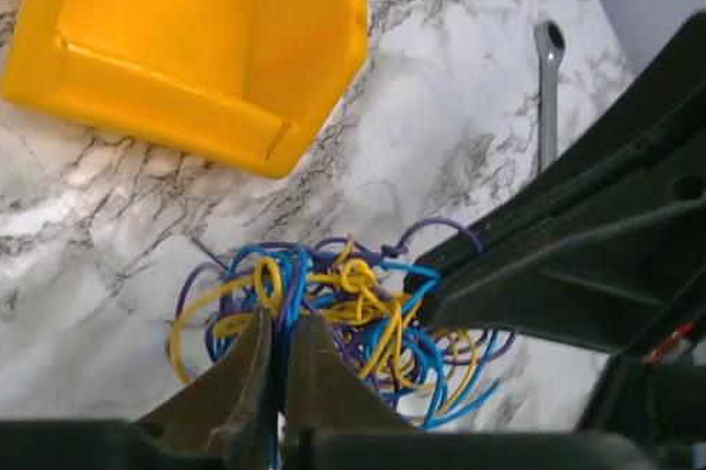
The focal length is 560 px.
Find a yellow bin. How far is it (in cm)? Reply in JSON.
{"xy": [204, 32], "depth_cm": 26.9}
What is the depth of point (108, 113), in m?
0.203
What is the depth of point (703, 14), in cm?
16.7
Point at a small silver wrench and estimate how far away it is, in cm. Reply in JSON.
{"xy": [548, 37], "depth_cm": 47.3}
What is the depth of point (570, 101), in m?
0.495
